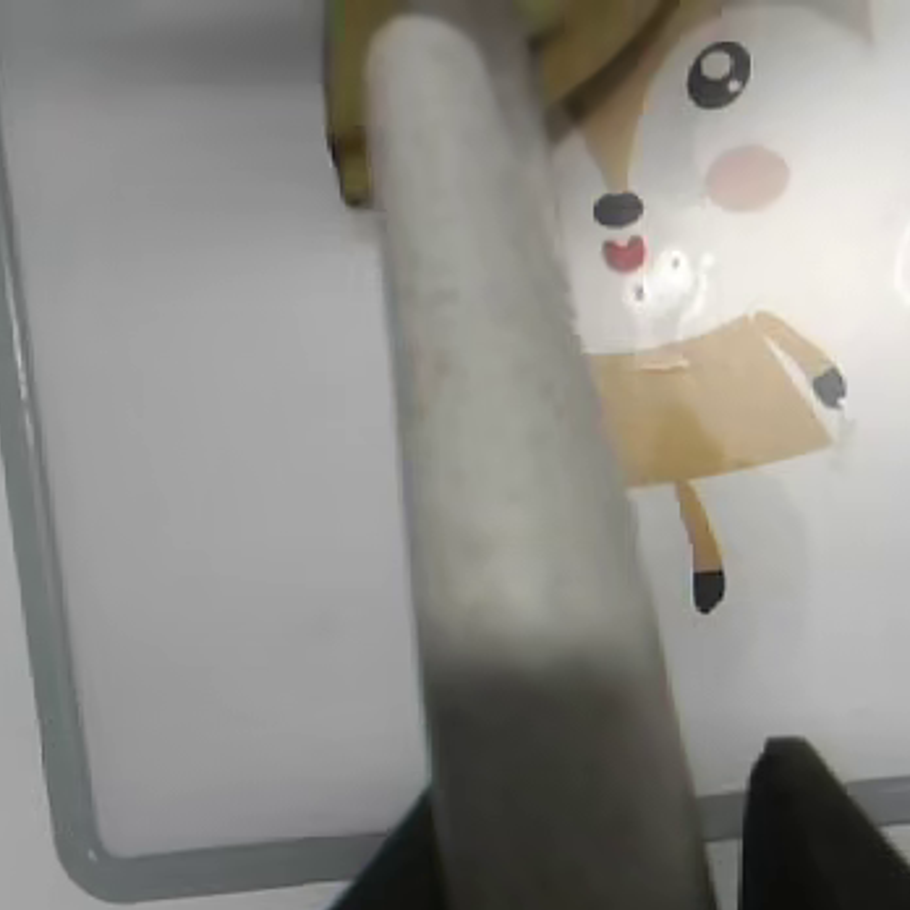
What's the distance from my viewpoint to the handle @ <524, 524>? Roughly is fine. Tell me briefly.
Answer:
The handle @ <524, 524> sits about 9 centimeters away.
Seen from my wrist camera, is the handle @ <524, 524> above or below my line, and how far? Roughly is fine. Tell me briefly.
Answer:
Around 4 centimeters up, I think.
